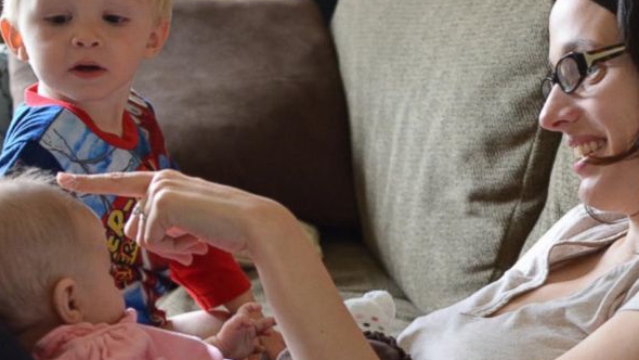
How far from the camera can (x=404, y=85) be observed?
2.44 metres

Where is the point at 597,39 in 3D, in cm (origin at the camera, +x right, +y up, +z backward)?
(32, 16, -144)

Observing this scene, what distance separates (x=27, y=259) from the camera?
4.05 feet

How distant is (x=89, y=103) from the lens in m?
1.90

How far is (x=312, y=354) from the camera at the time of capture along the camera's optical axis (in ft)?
4.08

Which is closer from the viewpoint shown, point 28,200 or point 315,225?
point 28,200

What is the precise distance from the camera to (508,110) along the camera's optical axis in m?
1.98

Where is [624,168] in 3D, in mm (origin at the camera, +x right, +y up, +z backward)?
(348, 13, -1427)

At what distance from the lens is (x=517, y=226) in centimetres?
196

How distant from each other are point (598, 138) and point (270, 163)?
4.48 ft

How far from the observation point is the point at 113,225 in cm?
179

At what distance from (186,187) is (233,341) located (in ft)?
0.98

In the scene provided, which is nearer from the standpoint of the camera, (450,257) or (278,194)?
(450,257)

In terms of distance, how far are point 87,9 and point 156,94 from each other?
912mm

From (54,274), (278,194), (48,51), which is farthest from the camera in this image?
(278,194)

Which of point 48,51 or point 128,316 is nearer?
point 128,316

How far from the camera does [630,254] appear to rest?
4.77 ft

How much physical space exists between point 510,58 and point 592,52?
0.58m

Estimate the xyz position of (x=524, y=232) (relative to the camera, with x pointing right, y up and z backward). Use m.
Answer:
(0.32, -0.08, -1.96)

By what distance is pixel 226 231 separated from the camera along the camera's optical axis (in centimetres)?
127

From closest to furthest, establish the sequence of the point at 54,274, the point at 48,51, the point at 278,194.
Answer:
the point at 54,274, the point at 48,51, the point at 278,194

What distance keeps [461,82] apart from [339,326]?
97 cm

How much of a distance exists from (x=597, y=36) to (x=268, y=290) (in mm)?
491
